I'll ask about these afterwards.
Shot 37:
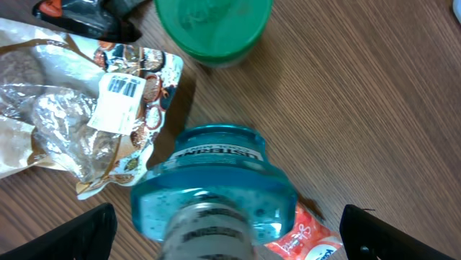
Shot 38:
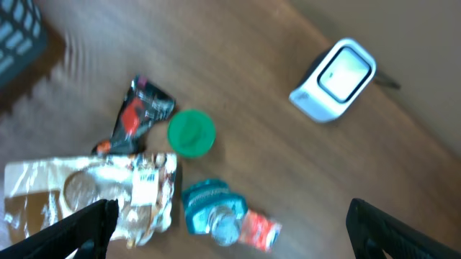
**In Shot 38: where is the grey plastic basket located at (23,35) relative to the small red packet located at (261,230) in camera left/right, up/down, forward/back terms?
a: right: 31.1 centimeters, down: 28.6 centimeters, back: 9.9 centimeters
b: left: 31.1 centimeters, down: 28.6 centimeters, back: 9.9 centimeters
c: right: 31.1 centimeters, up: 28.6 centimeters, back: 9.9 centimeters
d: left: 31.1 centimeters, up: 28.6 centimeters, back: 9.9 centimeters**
d

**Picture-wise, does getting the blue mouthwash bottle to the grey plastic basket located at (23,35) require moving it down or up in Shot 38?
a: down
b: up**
b

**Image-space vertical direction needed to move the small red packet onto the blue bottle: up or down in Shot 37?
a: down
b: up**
b

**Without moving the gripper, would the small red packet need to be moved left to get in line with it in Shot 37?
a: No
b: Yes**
b

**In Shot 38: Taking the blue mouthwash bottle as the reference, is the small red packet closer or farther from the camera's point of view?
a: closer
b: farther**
b

